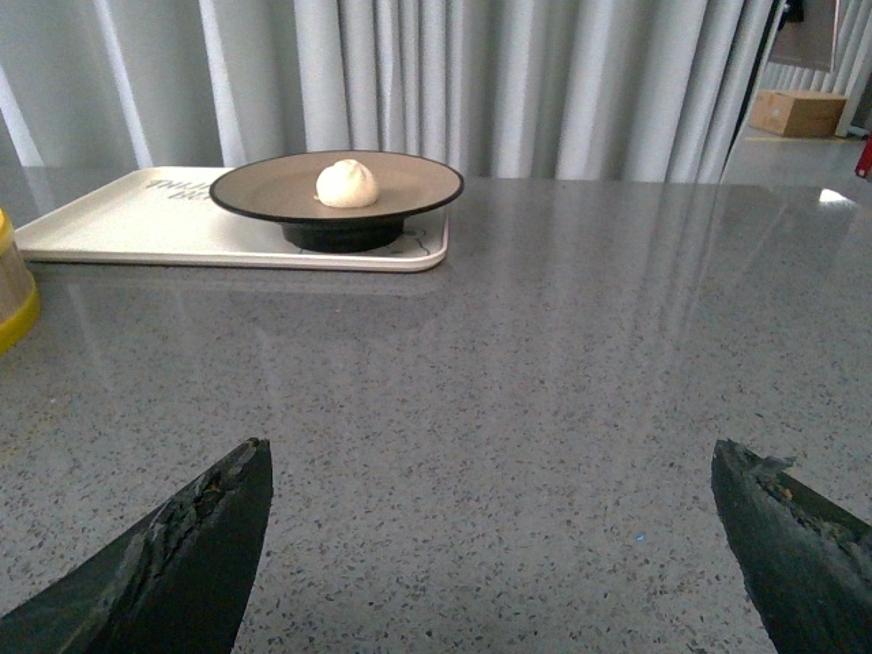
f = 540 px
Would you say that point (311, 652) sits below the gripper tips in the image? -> Yes.
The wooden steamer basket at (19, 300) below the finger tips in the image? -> No.
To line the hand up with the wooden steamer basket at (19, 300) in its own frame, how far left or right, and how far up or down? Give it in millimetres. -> 279mm to the left and 86mm down.
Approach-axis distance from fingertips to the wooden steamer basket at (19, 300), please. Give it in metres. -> About 0.236m.
